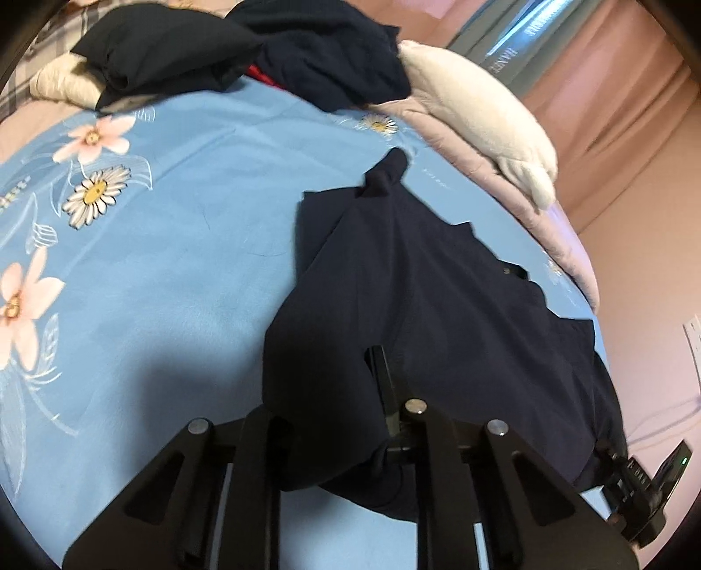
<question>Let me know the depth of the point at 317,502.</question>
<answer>11.1 centimeters.</answer>
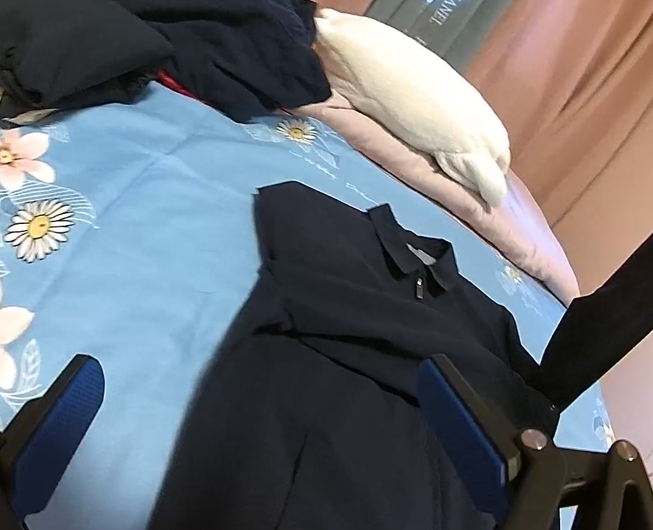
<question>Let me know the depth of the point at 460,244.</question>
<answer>75.5 centimeters.</answer>
